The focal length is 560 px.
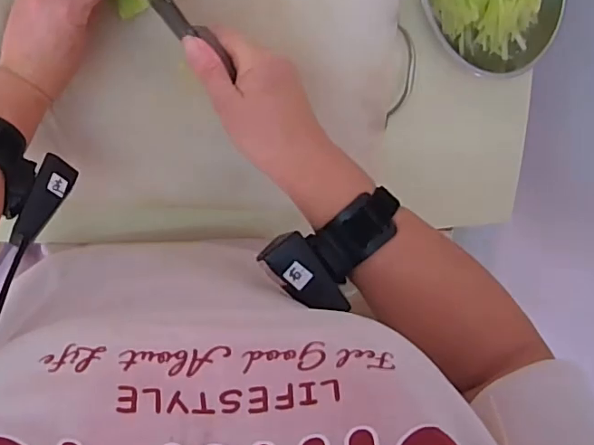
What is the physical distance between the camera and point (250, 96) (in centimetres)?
36.9

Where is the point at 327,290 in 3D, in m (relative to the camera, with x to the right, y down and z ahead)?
(0.022, 0.046, 0.380)

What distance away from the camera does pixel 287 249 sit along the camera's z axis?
0.373 metres

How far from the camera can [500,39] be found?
0.556 metres

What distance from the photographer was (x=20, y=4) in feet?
1.160

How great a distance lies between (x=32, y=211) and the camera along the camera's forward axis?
14.20 inches

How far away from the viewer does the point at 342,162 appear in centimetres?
38.3

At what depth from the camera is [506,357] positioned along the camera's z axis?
0.337 meters

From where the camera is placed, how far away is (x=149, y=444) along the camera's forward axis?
0.682 feet

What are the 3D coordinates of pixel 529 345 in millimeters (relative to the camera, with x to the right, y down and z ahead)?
(156, 85, 338)

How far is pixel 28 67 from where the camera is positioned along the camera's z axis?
0.370 metres

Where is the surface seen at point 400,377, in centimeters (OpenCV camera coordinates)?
(5.0, 7.2, 24.7)
